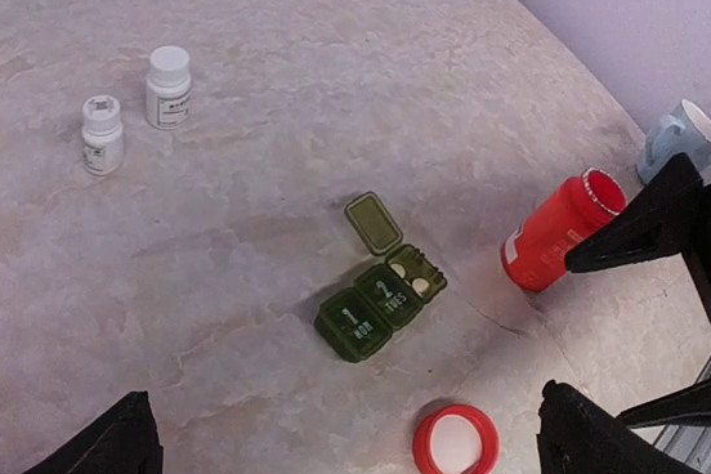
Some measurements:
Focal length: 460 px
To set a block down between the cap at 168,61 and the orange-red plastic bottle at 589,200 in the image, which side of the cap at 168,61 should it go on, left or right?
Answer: Right
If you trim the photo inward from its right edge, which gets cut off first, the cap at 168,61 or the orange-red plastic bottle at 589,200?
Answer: The orange-red plastic bottle
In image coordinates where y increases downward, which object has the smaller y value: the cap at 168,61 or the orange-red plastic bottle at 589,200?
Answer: The cap
